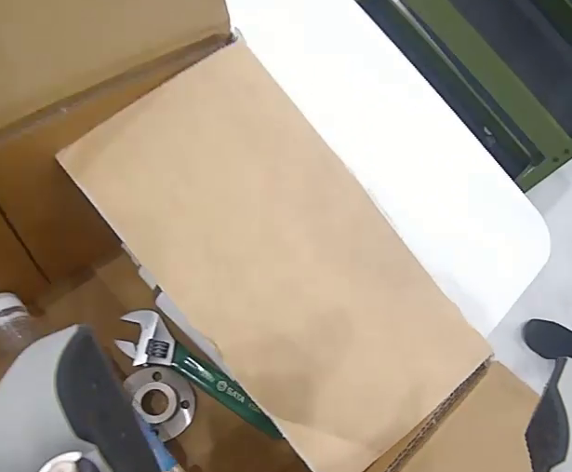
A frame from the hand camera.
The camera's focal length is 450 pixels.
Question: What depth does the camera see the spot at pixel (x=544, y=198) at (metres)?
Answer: The spot at pixel (x=544, y=198) sits about 1.430 metres away.

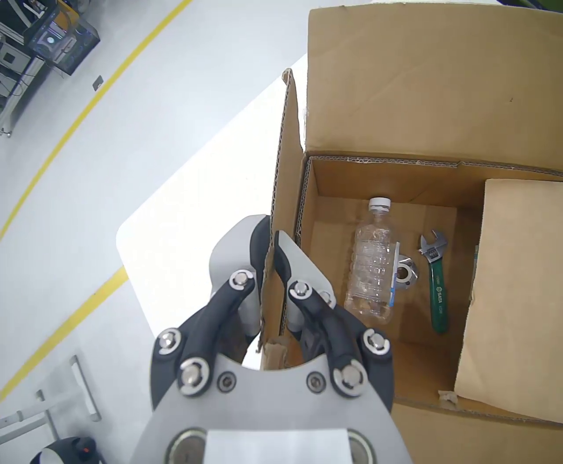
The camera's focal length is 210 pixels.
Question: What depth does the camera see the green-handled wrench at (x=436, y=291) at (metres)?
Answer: The green-handled wrench at (x=436, y=291) sits about 0.272 metres away.

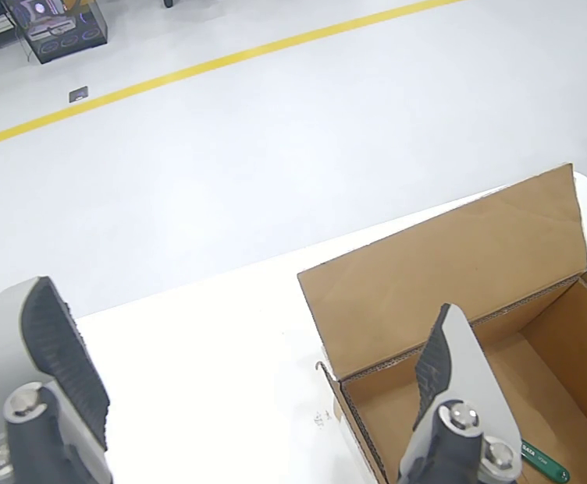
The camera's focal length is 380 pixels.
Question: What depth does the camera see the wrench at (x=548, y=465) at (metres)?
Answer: The wrench at (x=548, y=465) sits about 0.443 metres away.

